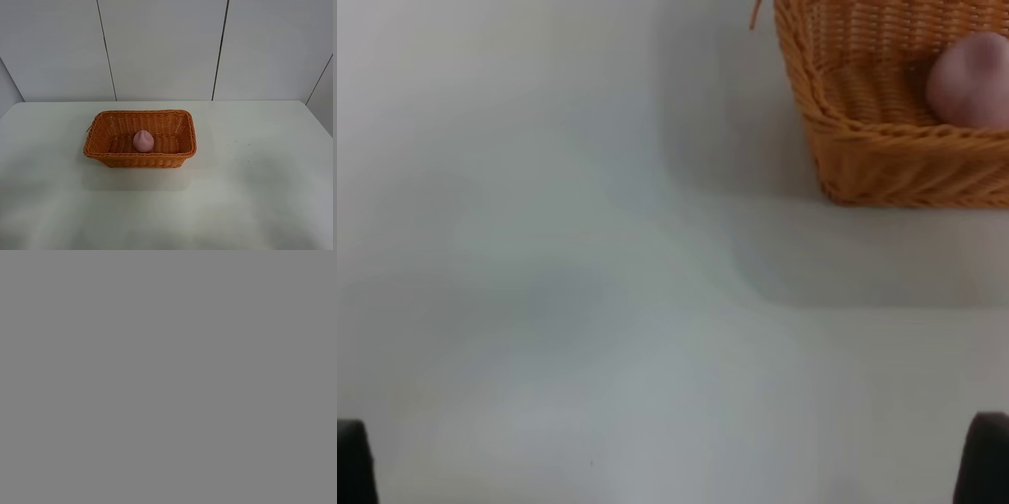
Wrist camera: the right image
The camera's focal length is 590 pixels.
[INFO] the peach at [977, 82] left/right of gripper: right
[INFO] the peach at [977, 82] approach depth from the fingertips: 36cm
